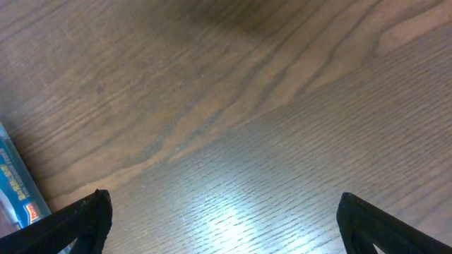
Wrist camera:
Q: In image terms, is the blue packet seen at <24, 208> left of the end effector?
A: Yes
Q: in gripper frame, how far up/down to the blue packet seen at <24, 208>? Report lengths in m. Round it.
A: Down: 0.11 m
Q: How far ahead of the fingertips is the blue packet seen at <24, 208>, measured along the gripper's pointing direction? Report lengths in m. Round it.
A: 0.11 m
